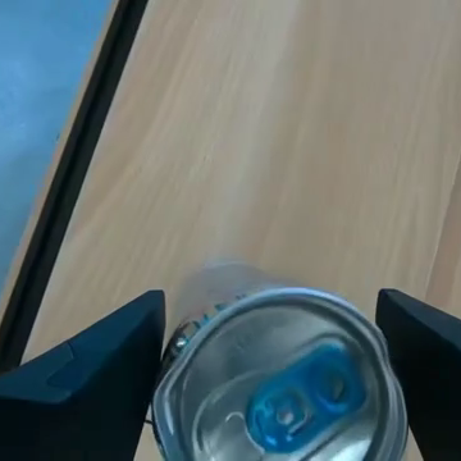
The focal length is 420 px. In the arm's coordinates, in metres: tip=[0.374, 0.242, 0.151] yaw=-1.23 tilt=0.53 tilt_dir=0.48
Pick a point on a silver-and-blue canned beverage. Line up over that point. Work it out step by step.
Silver-and-blue canned beverage: pixel (279, 389)
Where the gripper would land: (265, 307)
Error right in the picture ≈ 0.003 m
Error up in the picture ≈ -0.018 m
Picture right, in the arm's axes = (cos(yaw), sin(yaw)) = (cos(-1.23), sin(-1.23)) = (0.334, -0.942)
Picture up, in the arm's axes = (-sin(yaw), cos(yaw)) = (0.942, 0.334)
Move = error right × picture right + error up × picture up = 0.003 × (0.334, -0.942) + (-0.018) × (0.942, 0.334) = (-0.016, -0.009) m
New position = tip + move = (0.374, 0.242) + (-0.016, -0.009) = (0.358, 0.233) m
Length of the move = √((-0.016)² + (-0.009)²) = 0.018 m
Lined up already (within 0.02 m)? 0.018 < 0.02, so yes
